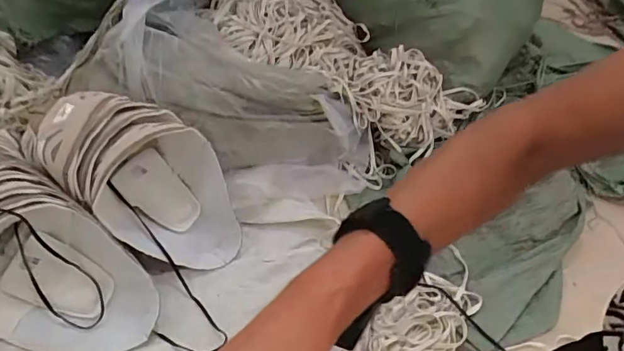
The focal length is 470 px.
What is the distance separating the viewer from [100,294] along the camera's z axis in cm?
69.1

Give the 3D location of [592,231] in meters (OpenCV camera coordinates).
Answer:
(0.518, 0.104, 0.873)

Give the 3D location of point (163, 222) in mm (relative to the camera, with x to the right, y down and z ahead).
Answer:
(-242, 78, 772)

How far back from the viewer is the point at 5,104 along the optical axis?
84.6cm

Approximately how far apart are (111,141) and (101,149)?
0.02m

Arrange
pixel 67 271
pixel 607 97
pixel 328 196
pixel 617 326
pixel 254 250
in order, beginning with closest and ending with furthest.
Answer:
pixel 607 97 → pixel 617 326 → pixel 67 271 → pixel 254 250 → pixel 328 196

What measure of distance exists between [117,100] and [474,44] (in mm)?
684

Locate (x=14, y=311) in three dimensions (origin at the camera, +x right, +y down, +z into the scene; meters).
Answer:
(-0.411, 0.187, 0.654)

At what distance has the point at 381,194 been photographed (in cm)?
93.4

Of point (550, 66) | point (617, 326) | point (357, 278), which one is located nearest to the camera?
point (357, 278)

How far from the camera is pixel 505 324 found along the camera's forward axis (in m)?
0.73

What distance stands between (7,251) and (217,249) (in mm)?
311

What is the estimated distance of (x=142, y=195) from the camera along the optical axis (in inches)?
30.16

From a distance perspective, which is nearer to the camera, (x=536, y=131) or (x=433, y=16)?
(x=536, y=131)

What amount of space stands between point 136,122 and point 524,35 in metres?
0.87

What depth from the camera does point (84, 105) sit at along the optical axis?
0.75 meters

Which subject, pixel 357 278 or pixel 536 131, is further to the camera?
pixel 536 131

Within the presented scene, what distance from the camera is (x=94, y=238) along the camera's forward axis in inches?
26.87

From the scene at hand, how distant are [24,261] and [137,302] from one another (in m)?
0.17

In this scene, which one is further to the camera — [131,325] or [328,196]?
[328,196]

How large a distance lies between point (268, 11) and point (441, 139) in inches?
17.09

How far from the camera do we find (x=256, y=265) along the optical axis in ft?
2.55

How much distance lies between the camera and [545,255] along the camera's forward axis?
78.9 cm
